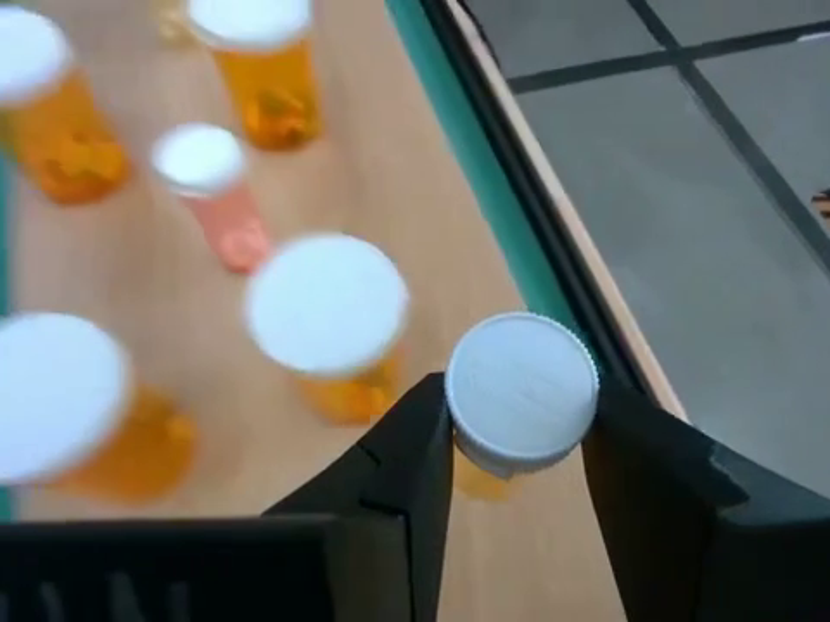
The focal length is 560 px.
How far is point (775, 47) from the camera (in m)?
1.89
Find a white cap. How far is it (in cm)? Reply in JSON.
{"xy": [521, 389], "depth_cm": 9.4}
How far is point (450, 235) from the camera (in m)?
0.25
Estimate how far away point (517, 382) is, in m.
0.10
